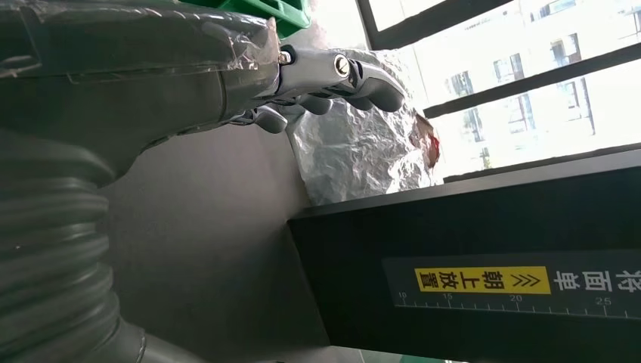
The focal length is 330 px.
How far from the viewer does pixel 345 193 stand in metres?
0.401

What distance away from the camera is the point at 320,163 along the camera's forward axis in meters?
0.400

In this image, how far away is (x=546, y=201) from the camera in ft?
0.720

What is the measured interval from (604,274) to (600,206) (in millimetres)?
48

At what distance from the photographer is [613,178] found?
7.76 inches

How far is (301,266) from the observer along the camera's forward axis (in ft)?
1.180

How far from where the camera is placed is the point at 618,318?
0.710ft

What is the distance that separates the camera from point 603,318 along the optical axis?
221mm

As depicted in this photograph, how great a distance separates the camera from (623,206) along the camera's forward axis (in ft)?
0.651

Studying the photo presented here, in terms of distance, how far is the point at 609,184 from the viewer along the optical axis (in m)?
0.199

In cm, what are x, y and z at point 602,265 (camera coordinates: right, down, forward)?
(18.5, 5.4, 21.2)

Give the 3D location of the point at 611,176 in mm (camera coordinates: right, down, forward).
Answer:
(177, -4, 197)

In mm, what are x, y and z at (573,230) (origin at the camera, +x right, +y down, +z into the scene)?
(168, 31, 216)
